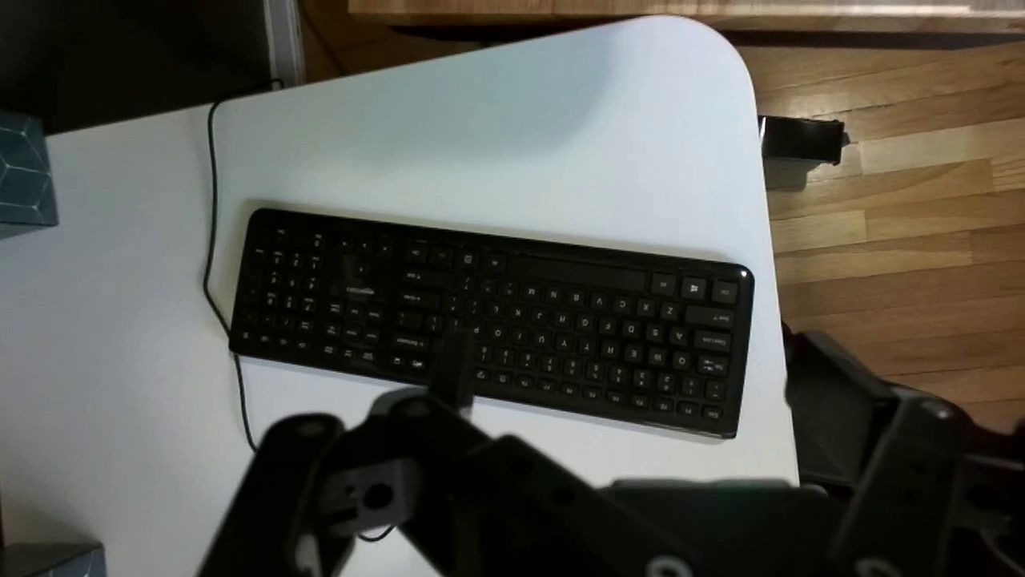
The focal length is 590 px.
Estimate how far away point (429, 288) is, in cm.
51.3
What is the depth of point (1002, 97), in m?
1.039
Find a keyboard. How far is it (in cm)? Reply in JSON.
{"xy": [610, 329], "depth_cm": 47.8}
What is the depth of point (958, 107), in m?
1.052
